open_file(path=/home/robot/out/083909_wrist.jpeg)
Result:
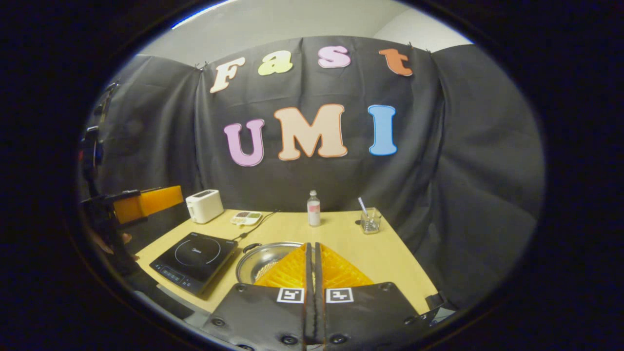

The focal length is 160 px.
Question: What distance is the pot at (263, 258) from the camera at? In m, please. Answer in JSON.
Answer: {"value_m": 0.441}

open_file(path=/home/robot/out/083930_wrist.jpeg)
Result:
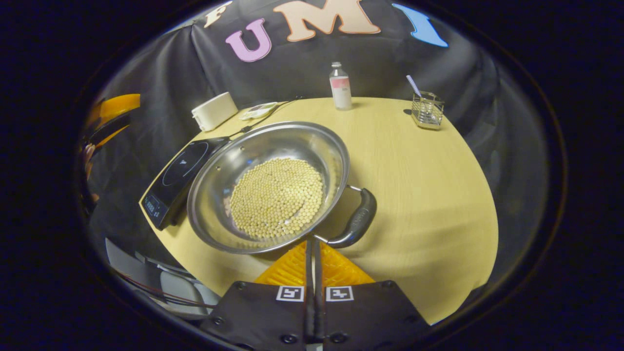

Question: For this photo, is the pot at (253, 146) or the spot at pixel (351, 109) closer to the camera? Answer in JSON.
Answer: {"value": "pot at (253, 146)"}

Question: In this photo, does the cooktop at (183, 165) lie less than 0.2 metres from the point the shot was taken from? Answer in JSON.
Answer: {"value": false}

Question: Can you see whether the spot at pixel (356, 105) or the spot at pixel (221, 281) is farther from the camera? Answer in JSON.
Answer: {"value": "spot at pixel (356, 105)"}

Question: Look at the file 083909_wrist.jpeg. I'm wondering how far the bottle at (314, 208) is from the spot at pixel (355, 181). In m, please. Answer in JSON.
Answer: {"value_m": 0.300}

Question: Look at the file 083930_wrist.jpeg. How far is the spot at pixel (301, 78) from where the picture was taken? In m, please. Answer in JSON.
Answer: {"value_m": 0.570}

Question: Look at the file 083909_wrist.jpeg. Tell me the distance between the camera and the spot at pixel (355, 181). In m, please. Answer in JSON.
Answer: {"value_m": 0.844}

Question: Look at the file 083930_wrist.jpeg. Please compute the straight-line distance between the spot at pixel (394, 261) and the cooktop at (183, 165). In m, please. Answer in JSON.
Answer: {"value_m": 0.554}

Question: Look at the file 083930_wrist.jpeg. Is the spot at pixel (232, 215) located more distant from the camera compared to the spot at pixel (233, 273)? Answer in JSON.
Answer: {"value": true}

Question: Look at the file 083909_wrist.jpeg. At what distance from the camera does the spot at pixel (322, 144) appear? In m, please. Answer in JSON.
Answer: {"value_m": 0.811}

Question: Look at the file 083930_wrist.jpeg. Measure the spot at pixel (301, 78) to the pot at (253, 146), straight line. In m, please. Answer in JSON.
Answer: {"value_m": 0.518}

